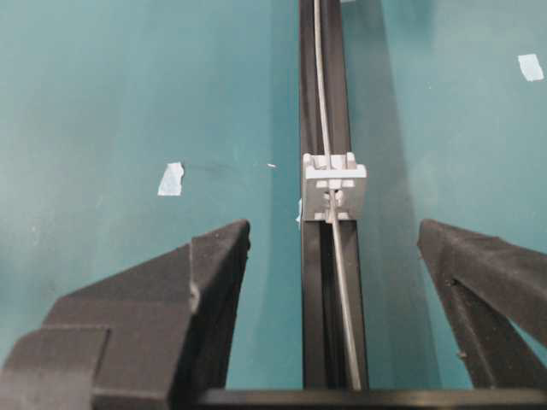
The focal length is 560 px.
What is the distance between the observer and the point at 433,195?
24.4 centimetres

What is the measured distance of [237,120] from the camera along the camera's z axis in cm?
27.2

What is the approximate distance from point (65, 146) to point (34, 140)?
1.7cm

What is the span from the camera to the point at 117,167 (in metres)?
0.260

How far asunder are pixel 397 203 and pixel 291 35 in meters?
0.119

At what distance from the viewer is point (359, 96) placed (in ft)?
0.907

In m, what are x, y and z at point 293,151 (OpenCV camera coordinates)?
(0.011, -0.029, 0.260)

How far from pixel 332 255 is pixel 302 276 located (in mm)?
14

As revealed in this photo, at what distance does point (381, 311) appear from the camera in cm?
21.6

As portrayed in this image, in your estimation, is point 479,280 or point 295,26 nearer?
point 479,280

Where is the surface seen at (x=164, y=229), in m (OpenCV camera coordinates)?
(-0.046, 0.007, 0.241)

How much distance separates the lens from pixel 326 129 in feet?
0.708

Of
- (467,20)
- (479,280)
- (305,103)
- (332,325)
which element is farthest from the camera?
(467,20)

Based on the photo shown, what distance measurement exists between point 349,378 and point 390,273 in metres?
0.067

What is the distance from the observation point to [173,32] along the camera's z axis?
30.9cm

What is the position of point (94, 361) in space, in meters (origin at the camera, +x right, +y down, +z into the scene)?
(-0.021, 0.018, 0.067)

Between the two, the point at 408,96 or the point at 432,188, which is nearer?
the point at 432,188

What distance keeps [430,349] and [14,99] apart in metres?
0.236

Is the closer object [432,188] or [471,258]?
[471,258]

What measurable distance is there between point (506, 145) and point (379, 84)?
0.068 metres

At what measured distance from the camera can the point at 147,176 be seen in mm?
257

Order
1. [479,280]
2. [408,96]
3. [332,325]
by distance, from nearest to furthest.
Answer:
[479,280] < [332,325] < [408,96]

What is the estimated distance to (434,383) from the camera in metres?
0.201
